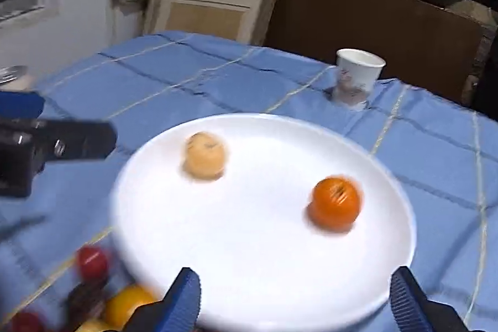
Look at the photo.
Operator: If the picture were rotated 90 degrees to the right, would the paper cup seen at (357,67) sit below or above the speckled yellow fruit seen at (84,331)?
Robot: Below
Operator: When resizing the outline of the white plate seen at (277,276) to match the paper cup, would a scale factor below 1 be an error?
Robot: No
Operator: To touch the speckled yellow fruit seen at (84,331), would the camera have to travel farther than the paper cup is from it?
Robot: No
Operator: False or true: from the camera, it is false that the speckled yellow fruit seen at (84,331) is left of the paper cup?
Robot: False
Operator: Trimming the image upward from its lower edge, which of the paper cup or the speckled yellow fruit seen at (84,331) is the first to be trimmed off?
Robot: The speckled yellow fruit
Operator: Which of the speckled yellow fruit seen at (84,331) or the paper cup survives longer if the picture is cropped downward from its top?
Robot: The speckled yellow fruit
